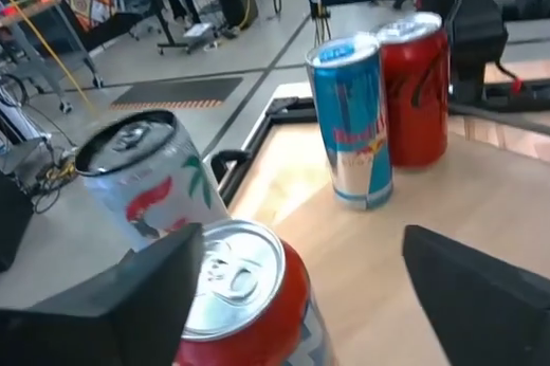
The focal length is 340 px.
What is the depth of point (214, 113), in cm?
267.4
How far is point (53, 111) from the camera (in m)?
3.609
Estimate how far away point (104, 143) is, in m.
0.169
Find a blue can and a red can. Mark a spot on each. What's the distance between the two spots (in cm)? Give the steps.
Blue can: at (344, 62), depth ~ 21.7 cm
Red can: at (414, 39), depth ~ 24.5 cm
Difference in the image plane ~ 6.2 cm
Depth difference = 24.5 - 21.7 = 2.8 cm
Distance = sqrt(difference in the image plane**2 + depth difference**2) = sqrt(6.2**2 + 2.8**2) = 6.8 cm
